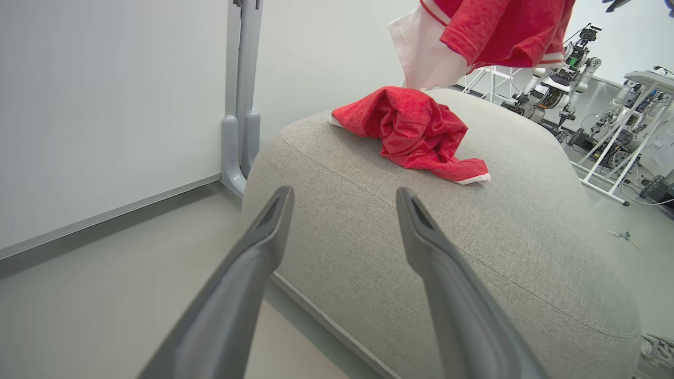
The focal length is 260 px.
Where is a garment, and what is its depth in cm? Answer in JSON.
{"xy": [396, 116], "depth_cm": 30.1}
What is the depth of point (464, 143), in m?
0.450
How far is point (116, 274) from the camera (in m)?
0.460
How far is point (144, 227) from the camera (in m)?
0.558
